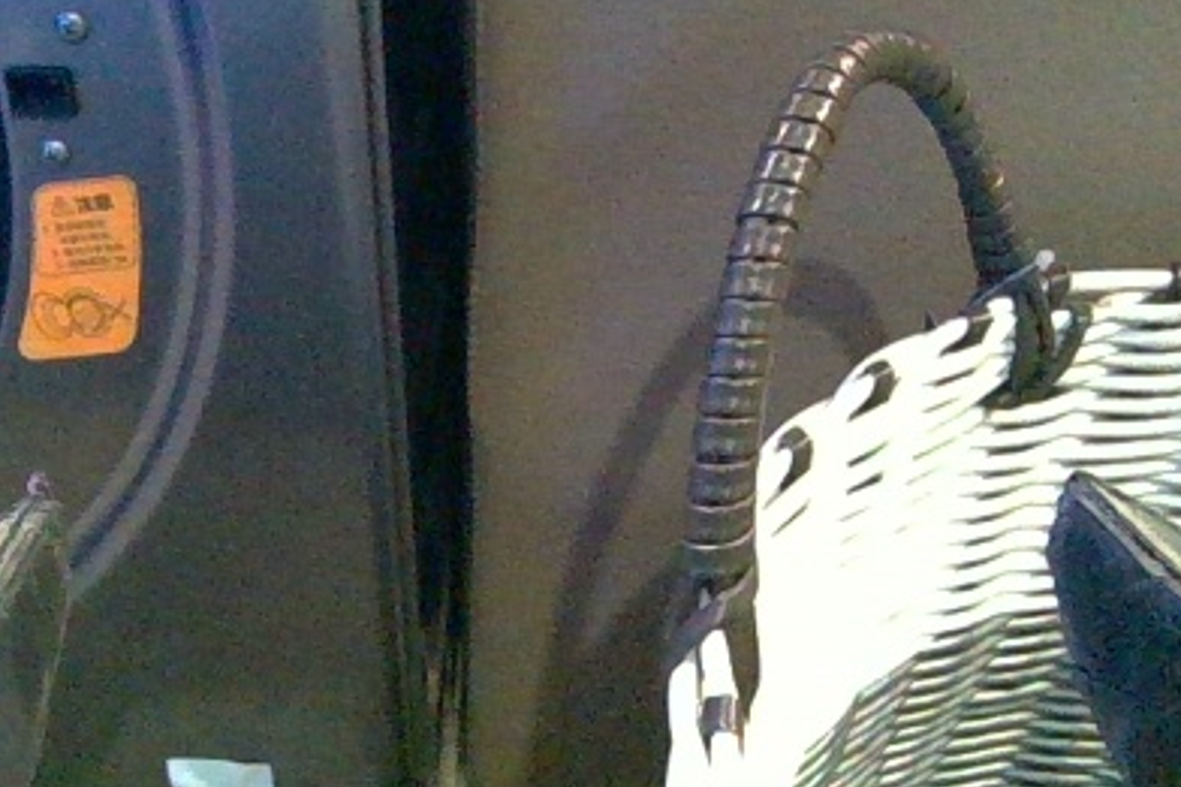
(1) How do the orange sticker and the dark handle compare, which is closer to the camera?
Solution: dark handle
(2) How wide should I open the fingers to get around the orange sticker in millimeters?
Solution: 33
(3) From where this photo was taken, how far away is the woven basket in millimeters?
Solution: 384
